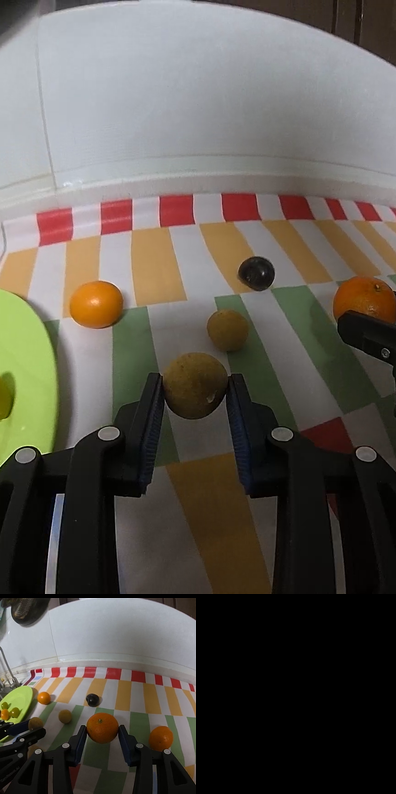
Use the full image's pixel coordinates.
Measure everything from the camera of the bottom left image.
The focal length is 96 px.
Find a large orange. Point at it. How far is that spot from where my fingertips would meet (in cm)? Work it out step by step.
Where the fingertips would meet: pixel (103, 728), depth ≈ 12.9 cm
Large orange: pixel (102, 727), depth ≈ 10.6 cm
Forward = object depth - fingertip depth = 10.6 - 12.9 = -2.3 cm
Right of the fingertips ≈ -0.1 cm
Down from the fingertips ≈ -0.7 cm
Distance = sqrt(forward^2 + right^2 + down^2) = sqrt((-2.3)^2 + (-0.1)^2 + (-0.7)^2) = 2.4 cm
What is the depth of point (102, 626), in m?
0.206
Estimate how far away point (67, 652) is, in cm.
28.0
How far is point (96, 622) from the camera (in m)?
0.198
